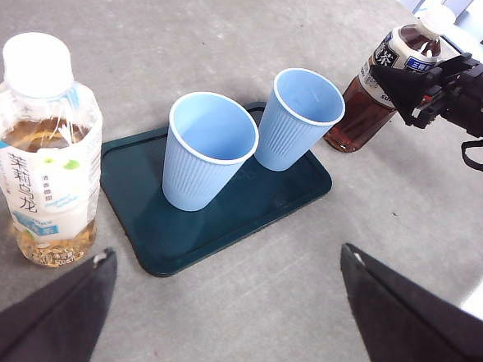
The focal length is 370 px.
Where does the dark tea bottle at column 410, row 48 sit, left or right, with respect to the gripper? right
If you want to line up with the white cap at column 37, row 59, is it a left or a right move? left
wrist camera vertical offset from the gripper axis to the white cap at column 37, row 59
I need it in cm. Positive means up. 6
If the gripper moves 5 cm in the direction it points, is it still short of the white cap at column 37, row 59, or not? Write 1 for yes and 0 for no. 1
How far forward must the end effector still travel before its fingertips draw level with the dark tea bottle at column 410, row 48 in cm? 33
Looking at the wrist camera feed, what's the up/down separation between the dark tea bottle at column 410, row 48 and the gripper's pointing line in cm? Use signs: + is up. 5
